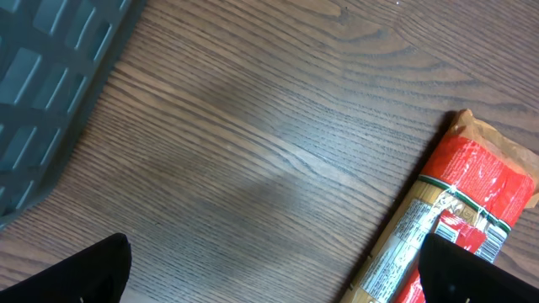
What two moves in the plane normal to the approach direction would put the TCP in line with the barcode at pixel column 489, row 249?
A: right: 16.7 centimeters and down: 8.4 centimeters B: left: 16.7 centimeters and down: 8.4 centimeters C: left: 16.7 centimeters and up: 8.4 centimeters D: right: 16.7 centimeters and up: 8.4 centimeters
A

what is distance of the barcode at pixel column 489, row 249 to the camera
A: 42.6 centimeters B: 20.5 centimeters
B

